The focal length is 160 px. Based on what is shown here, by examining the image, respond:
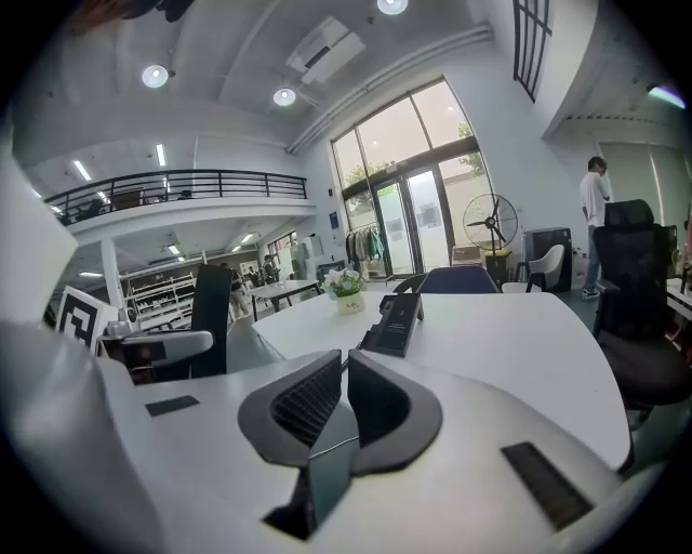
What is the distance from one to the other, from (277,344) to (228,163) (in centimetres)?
510.8

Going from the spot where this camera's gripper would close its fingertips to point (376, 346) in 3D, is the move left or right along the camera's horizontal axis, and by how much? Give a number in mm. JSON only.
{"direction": "right", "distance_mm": 79}

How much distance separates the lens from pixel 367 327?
0.515 meters

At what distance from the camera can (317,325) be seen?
610mm

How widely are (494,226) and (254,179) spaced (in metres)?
5.255

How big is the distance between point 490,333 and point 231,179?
5126 millimetres

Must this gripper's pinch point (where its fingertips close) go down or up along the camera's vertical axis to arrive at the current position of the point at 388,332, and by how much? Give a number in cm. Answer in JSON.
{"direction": "down", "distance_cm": 9.3}

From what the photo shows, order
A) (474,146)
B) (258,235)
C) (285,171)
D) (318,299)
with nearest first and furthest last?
(318,299), (474,146), (285,171), (258,235)

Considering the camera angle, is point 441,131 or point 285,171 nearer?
point 441,131

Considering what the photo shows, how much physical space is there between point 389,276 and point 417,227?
1.394 metres

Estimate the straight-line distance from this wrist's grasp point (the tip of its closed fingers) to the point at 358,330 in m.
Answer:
0.424

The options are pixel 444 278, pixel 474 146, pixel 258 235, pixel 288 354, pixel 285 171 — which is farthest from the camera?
pixel 258 235

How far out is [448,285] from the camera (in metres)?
0.721

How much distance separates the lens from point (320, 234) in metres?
5.005

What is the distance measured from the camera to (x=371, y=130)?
3447mm

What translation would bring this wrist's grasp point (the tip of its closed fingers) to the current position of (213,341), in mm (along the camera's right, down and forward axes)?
(-138, 23, 35)

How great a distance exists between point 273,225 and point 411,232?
457.7 centimetres

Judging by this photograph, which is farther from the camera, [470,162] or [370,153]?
[370,153]

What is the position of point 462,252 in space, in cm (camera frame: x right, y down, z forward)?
(204.5, -33.6, 251.0)

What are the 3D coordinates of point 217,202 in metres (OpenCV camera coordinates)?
(-2.944, -1.584, 3.021)

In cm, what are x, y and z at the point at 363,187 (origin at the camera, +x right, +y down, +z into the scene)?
(46.5, -219.0, 396.4)

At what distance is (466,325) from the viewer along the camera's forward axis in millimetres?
376

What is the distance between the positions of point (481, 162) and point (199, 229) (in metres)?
6.919

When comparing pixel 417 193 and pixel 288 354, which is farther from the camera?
pixel 417 193

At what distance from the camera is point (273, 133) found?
409.6 centimetres

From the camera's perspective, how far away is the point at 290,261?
5.897m

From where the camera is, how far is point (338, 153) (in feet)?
14.065
